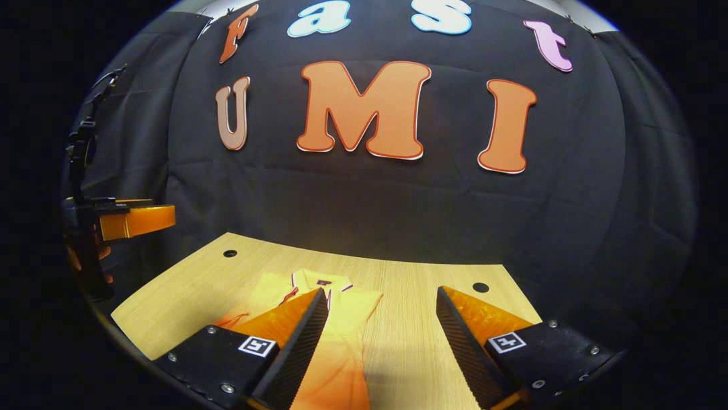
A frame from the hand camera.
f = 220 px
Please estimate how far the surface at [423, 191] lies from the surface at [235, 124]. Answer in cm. 65cm
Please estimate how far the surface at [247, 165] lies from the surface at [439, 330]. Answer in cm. 77cm
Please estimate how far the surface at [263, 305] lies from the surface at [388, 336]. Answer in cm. 30cm
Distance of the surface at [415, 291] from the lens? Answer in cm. 53cm
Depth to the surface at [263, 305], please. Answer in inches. 17in
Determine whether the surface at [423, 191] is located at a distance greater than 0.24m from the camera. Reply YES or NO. YES
